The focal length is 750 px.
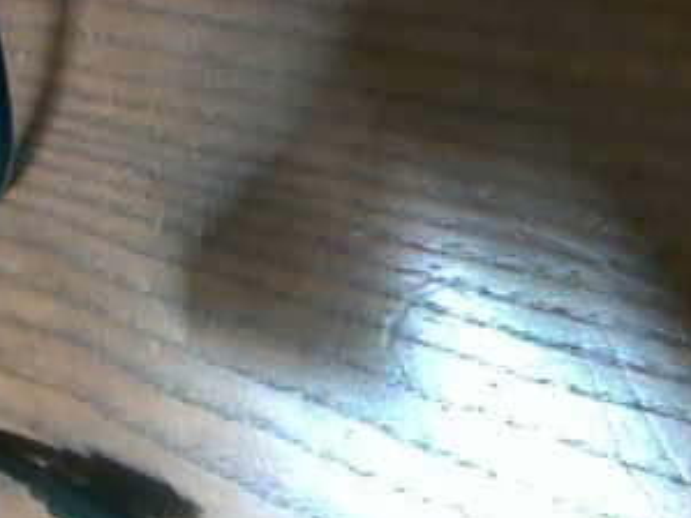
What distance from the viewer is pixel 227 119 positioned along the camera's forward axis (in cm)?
10.8

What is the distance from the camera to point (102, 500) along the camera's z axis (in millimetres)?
141

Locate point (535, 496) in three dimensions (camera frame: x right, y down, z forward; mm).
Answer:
(27, 34, 108)

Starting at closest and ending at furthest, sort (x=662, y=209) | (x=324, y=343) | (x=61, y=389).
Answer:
(x=662, y=209), (x=324, y=343), (x=61, y=389)

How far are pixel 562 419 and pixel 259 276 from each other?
0.048 meters

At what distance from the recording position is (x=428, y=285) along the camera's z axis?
10.4 cm

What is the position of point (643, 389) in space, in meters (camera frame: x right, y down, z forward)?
(0.039, 0.017, 0.098)

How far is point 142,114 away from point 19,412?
68 millimetres

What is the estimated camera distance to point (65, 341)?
0.134 m

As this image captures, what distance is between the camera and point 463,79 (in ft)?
0.309

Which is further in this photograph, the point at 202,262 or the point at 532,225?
the point at 202,262

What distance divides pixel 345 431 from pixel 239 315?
24 mm

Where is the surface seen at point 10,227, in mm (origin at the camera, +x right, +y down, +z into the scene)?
(-59, -5, 130)

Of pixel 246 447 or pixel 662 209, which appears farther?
pixel 246 447

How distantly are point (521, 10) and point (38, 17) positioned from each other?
7.4 cm

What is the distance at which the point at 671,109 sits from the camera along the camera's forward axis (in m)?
0.087

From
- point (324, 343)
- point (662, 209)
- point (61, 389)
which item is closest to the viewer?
point (662, 209)

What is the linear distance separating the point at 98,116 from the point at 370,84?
1.80 inches

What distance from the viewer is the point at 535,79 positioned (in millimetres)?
91

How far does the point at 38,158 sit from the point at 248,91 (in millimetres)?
42

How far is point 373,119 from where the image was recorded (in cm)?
10.0

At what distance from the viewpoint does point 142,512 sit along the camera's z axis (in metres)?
0.139

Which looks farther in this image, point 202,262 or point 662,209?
point 202,262
